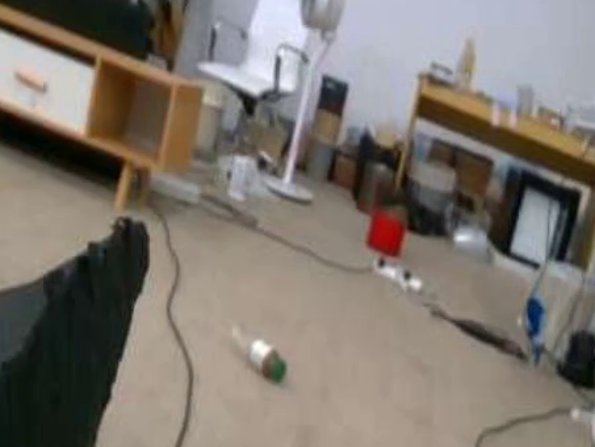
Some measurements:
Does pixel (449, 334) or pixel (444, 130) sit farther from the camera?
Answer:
Pixel (444, 130).
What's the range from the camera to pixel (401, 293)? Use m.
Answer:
About 2.6 m.
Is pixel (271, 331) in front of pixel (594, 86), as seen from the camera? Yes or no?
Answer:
Yes.
